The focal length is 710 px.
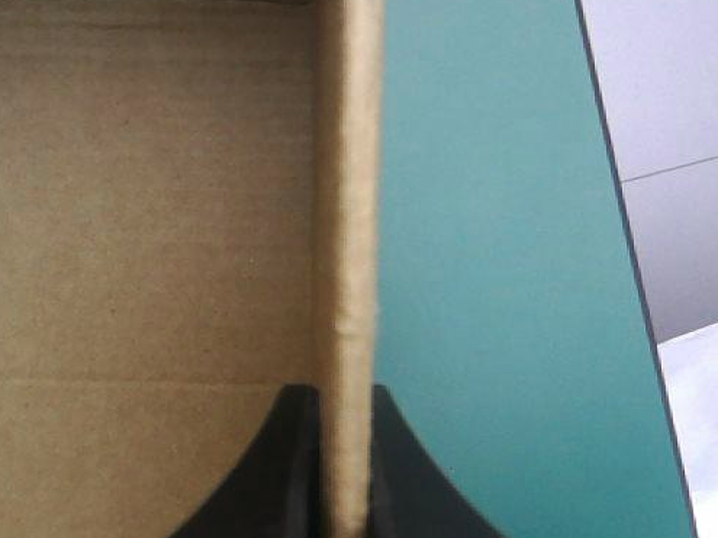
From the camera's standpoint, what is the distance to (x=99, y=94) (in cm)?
16.4

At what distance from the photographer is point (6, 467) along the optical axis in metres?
0.169

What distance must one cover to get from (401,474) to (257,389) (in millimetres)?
89

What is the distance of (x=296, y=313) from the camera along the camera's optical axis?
0.172 m

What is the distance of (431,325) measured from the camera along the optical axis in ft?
0.724

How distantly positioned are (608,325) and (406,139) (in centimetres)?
8.5

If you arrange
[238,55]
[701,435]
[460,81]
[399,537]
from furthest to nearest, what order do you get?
[701,435] → [460,81] → [238,55] → [399,537]

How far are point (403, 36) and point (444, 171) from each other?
0.139 ft

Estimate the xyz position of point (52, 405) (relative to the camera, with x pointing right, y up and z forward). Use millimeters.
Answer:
(-73, -32, 169)

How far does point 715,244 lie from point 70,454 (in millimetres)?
292

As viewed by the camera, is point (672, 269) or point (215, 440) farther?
point (672, 269)

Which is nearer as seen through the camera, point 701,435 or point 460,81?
point 460,81

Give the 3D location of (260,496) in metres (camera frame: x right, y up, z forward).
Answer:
(-0.011, -0.026, 0.084)

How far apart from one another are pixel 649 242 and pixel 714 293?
3.9 cm

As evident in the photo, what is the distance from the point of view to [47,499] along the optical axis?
17.1 cm

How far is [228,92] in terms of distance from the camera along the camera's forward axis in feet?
0.545

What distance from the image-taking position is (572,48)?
0.222 metres

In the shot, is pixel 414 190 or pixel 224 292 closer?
pixel 224 292

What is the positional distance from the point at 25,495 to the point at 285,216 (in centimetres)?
9.1

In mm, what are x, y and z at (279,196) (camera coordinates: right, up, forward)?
(-19, 17, 170)

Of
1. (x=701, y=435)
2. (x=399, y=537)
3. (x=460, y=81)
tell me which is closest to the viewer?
(x=399, y=537)

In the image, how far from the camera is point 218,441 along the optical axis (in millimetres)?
175

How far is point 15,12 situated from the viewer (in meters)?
0.163
